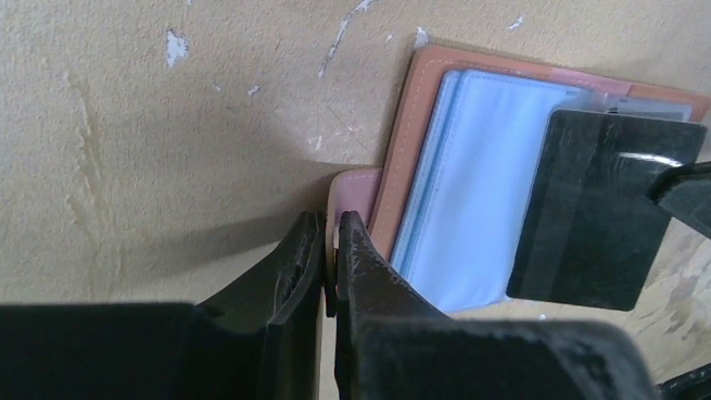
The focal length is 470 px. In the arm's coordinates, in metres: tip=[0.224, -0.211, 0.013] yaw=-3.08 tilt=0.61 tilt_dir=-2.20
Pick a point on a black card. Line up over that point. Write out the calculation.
Black card: at (595, 223)
Spot straight below the gripper: (325, 213)
Error right in the picture ≈ 0.102 m
Error up in the picture ≈ -0.016 m
Picture right, in the arm's axes = (cos(yaw), sin(yaw)) = (cos(-3.08), sin(-3.08)) = (-0.998, -0.062)
Picture up, in the arm's axes = (-sin(yaw), cos(yaw)) = (0.062, -0.998)
Move = error right · picture right + error up · picture up = 0.102 · (-0.998, -0.062) + (-0.016) · (0.062, -0.998) = (-0.103, 0.010) m
Goal = tip + move = (0.224, -0.211) + (-0.103, 0.010) = (0.121, -0.201) m
Distance to move = √((-0.103)² + 0.010²) = 0.103 m
Already lined up (within 0.02 m)? 0.103 ≥ 0.02, so no
